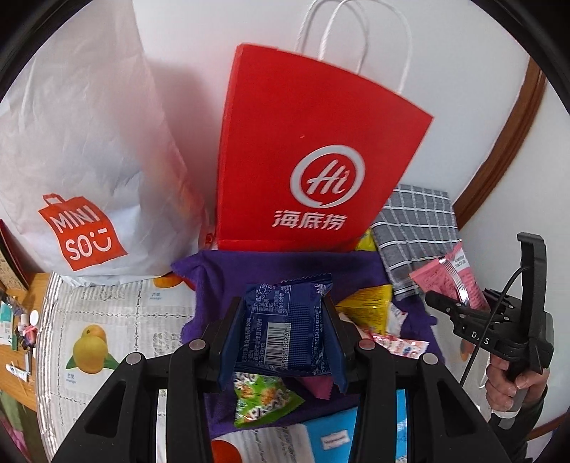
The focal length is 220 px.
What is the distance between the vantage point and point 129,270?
0.212 metres

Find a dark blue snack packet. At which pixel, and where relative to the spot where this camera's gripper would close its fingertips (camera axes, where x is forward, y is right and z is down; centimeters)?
(289,331), offset (-3.1, 0.4, 0.6)

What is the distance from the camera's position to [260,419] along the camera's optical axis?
5.91 inches

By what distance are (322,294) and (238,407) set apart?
14.1 centimetres

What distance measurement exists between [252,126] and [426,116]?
0.659 ft

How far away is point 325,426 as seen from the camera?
14.5 cm

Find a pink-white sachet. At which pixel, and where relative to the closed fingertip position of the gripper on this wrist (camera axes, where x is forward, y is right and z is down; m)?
(399,346), offset (0.113, 0.162, 0.099)

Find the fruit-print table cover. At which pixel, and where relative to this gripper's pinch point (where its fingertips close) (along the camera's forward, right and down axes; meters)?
(107, 335), offset (0.058, -0.211, 0.073)

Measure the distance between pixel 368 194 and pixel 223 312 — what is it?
0.233 metres

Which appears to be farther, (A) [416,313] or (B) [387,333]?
(A) [416,313]

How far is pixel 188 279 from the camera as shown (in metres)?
0.273

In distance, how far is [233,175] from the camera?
200 millimetres

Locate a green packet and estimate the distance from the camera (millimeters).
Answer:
(262,397), 154 millimeters

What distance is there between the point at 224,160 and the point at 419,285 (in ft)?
0.820

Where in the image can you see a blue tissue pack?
(331, 435)

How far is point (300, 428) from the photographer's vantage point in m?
0.152

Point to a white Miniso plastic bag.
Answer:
(82, 153)

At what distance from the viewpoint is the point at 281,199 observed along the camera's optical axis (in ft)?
0.781

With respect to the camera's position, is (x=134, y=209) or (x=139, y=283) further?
(x=139, y=283)

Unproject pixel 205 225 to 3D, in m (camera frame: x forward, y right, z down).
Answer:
(0.296, -0.107, -0.031)

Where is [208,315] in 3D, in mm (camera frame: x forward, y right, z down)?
(226, -80, 75)

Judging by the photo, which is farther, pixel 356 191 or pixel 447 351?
pixel 447 351

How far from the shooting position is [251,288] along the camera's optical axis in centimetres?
11.8
